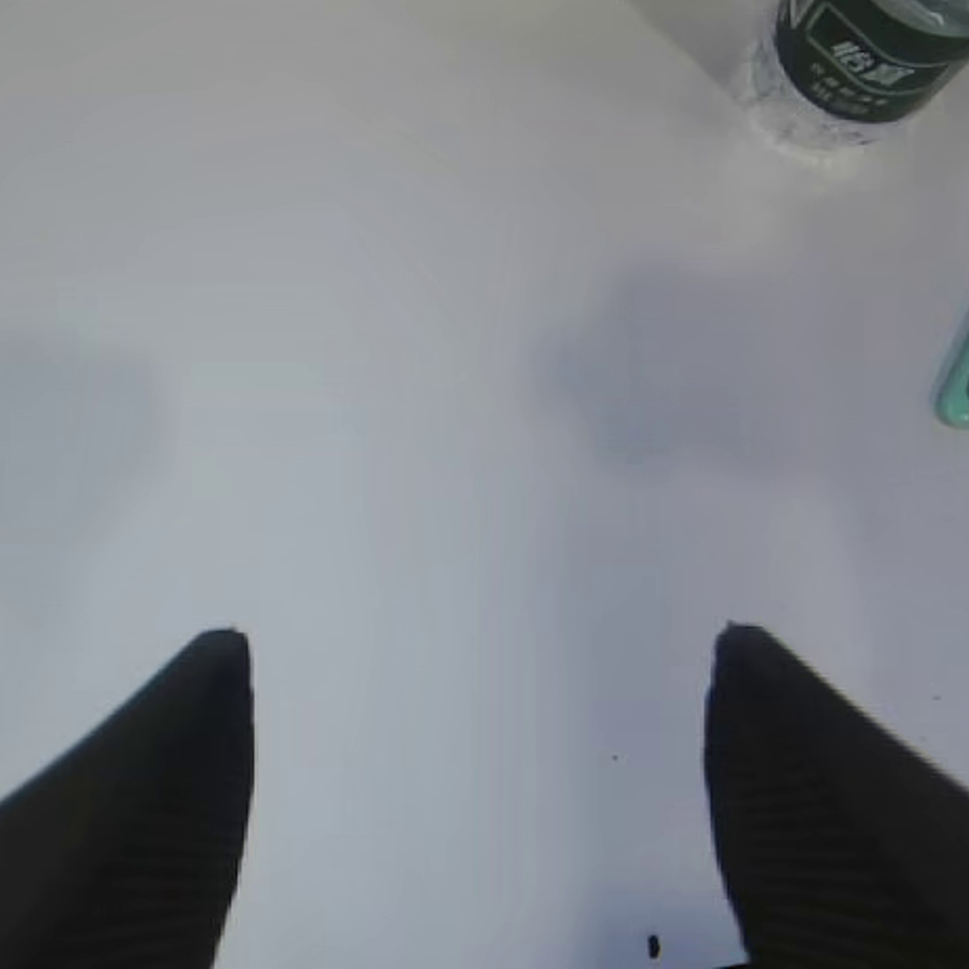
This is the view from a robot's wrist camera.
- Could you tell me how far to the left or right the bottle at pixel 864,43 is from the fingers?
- right 11.2 centimetres
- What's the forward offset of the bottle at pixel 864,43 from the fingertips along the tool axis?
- about 22.0 centimetres
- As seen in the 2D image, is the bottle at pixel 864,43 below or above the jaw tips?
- above
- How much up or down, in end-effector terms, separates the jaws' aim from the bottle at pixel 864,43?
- up 6.9 centimetres
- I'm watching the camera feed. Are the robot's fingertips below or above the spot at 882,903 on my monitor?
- above
